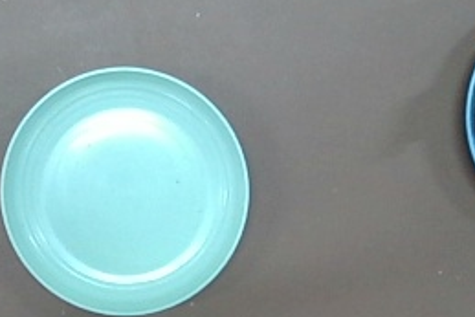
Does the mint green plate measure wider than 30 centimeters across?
No.

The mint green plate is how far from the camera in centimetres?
About 58.3 centimeters.

